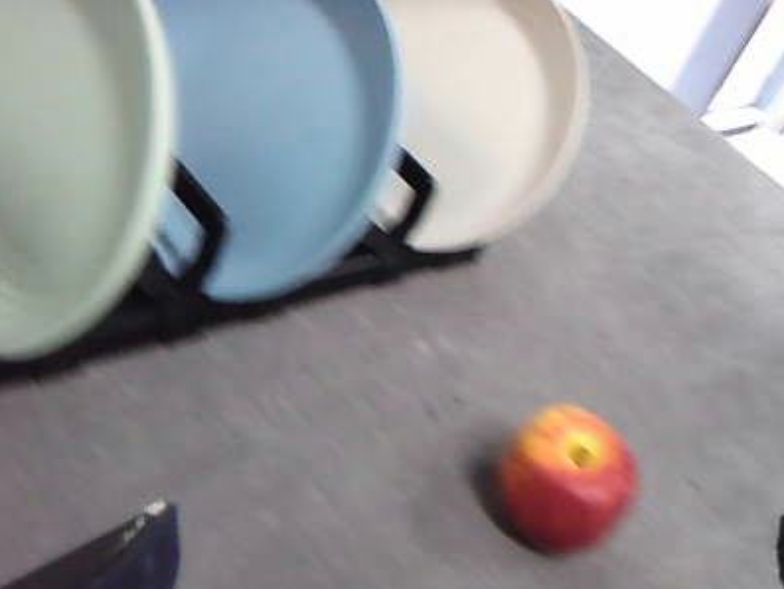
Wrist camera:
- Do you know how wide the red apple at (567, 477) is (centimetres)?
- Roughly 7.1 centimetres.
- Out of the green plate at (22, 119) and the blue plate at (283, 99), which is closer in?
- The green plate is closest.
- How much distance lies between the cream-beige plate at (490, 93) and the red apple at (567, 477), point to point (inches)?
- Close to 11.8 inches.
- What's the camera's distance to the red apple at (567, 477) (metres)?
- Roughly 0.459 metres.
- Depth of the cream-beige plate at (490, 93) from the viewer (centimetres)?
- I'd say 62.9 centimetres.
